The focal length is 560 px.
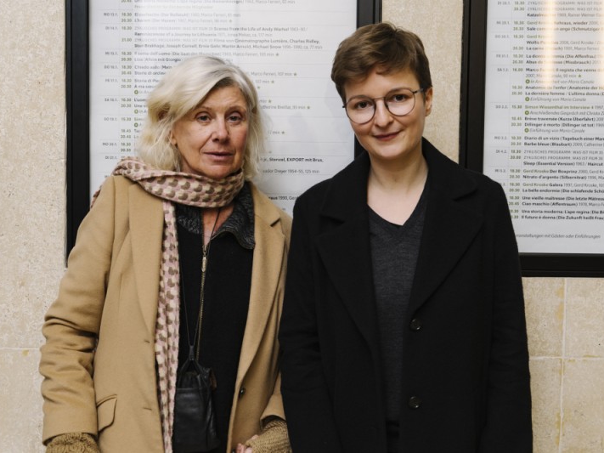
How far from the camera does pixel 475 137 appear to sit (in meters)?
2.10

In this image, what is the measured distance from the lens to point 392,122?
1490 mm

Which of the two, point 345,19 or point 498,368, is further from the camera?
point 345,19

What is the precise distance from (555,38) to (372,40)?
99 cm

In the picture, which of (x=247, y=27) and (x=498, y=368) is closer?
(x=498, y=368)

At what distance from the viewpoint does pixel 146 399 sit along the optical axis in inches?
60.6

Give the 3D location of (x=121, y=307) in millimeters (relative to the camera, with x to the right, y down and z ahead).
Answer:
(-518, 231, 1593)

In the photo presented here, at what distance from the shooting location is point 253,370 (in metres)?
1.64

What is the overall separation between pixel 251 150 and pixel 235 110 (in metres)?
0.19

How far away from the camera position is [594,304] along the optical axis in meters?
2.14

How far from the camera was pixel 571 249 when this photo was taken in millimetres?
2143

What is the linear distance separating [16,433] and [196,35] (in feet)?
5.46

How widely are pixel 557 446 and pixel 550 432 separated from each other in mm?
63

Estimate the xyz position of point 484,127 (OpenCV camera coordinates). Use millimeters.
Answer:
(694, -375, 2117)

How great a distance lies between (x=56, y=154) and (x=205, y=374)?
1.09 metres

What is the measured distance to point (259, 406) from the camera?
65.3 inches

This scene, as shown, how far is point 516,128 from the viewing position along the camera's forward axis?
6.94 feet

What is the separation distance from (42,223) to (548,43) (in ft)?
6.67

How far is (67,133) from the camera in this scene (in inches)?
82.4

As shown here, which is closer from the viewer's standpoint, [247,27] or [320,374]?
[320,374]

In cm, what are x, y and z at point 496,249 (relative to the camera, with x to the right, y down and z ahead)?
(52, 6, 149)
